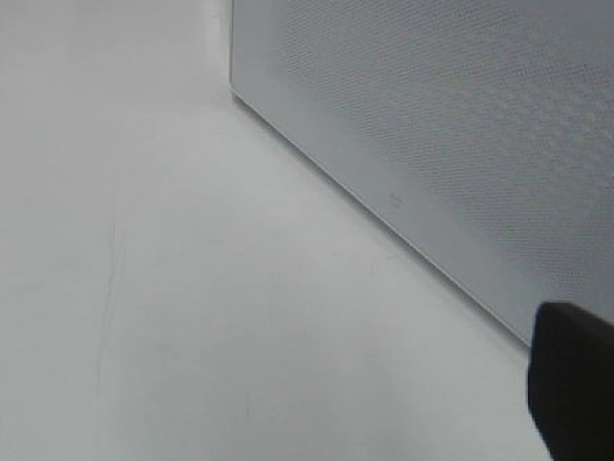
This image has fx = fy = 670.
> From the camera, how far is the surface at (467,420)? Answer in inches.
15.3 in
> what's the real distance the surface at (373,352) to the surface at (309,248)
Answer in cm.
8.4 cm
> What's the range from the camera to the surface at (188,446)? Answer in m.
0.364 m
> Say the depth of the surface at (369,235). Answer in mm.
465 mm
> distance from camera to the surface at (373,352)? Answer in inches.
16.1 in
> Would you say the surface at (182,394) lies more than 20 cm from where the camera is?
Yes
